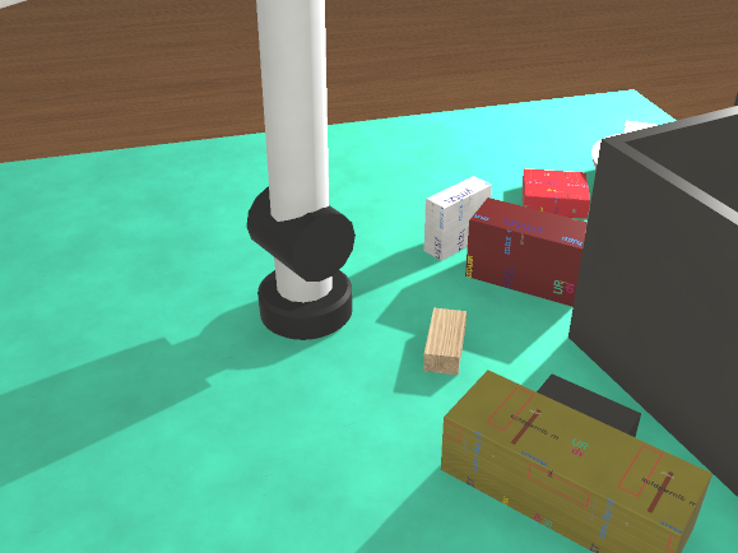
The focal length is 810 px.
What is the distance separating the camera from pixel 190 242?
0.954 meters

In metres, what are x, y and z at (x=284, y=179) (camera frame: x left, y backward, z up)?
(0.073, -0.725, 0.086)

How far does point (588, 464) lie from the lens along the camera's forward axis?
0.588 m

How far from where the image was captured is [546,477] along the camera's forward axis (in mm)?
591

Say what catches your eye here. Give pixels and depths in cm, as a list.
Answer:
- block (445, 342): 76.8 cm
- box (556, 193): 98.7 cm

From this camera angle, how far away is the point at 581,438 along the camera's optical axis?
0.608 m

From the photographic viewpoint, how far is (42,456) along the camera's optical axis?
27.31 inches

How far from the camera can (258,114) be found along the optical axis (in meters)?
2.690

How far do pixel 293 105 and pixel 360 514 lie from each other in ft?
1.104

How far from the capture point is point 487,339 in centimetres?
80.4

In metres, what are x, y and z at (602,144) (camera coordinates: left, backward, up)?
(-0.199, -0.677, 0.113)

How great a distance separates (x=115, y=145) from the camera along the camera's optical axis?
8.217ft
